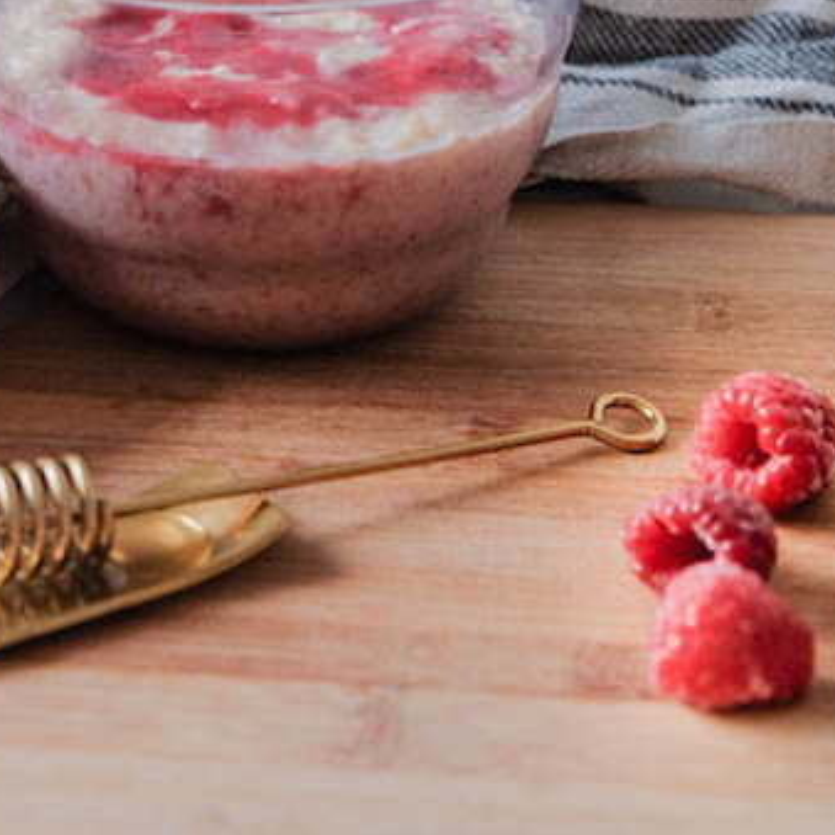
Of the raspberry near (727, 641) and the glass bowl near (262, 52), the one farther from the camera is the glass bowl.
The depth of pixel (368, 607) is 63.9 cm.
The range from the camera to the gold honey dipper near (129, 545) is 64.9 cm.
